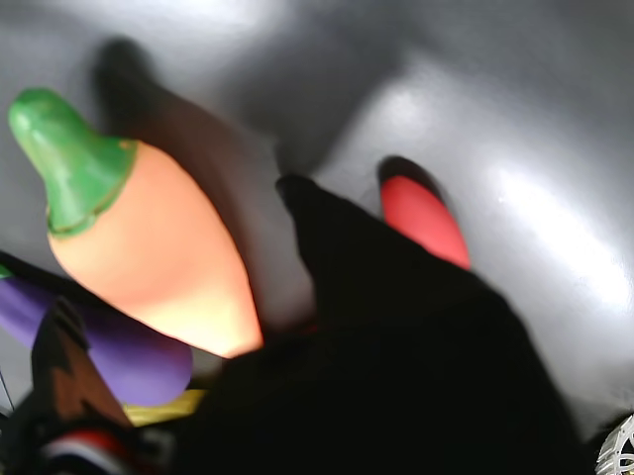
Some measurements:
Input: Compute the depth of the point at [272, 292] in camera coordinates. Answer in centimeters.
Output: 16.6 cm from the camera.
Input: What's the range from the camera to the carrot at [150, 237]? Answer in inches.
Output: It's 4.0 in away.
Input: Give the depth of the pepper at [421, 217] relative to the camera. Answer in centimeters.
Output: It's 12.0 cm away.
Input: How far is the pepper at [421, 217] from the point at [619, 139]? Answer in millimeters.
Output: I'd say 81 mm.
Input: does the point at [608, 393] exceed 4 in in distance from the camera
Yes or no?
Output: Yes
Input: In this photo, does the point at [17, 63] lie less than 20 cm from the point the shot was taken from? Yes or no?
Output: Yes
